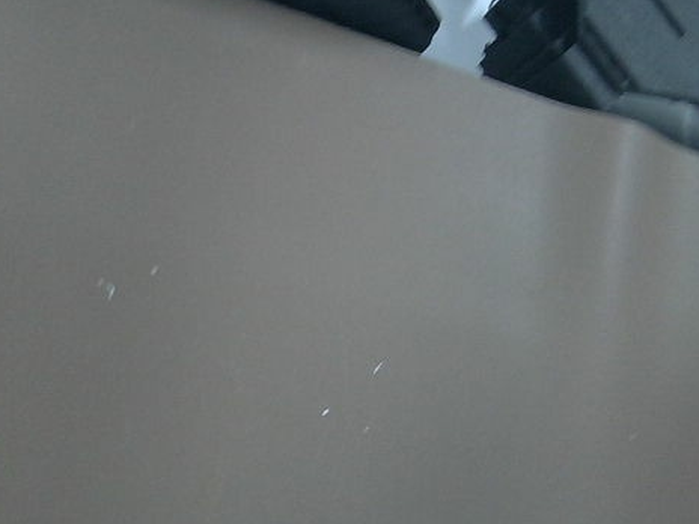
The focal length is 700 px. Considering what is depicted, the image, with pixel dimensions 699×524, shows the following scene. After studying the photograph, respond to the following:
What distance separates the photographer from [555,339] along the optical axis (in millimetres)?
454

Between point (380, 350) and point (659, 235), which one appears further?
point (659, 235)

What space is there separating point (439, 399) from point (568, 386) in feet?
0.298

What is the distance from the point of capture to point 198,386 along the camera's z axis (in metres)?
0.396

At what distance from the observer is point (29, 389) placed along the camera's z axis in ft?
1.230

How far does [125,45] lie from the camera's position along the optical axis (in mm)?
400

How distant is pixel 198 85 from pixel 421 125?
137 mm

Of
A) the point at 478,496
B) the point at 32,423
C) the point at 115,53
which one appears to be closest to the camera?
the point at 32,423

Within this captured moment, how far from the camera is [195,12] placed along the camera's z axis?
0.410 meters

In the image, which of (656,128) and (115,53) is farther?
(656,128)

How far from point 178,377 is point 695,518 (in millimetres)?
357

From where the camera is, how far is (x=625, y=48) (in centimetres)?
44.6

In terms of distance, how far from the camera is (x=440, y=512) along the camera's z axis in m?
0.425

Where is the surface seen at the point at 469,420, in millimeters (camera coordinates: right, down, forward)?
(75, 99, 435)

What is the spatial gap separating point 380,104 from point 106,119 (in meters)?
0.161

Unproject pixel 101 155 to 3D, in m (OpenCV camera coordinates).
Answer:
(-0.138, -0.059, 0.393)

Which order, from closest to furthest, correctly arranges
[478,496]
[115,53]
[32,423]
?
[32,423], [115,53], [478,496]

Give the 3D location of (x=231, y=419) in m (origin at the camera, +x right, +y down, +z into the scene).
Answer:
(-0.067, 0.089, 0.399)

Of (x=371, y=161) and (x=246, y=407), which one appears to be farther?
(x=371, y=161)

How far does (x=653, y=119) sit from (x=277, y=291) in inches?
11.24

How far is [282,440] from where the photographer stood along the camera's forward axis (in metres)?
0.405

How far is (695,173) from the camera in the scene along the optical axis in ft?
1.603

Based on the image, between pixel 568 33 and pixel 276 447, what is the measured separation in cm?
32.2
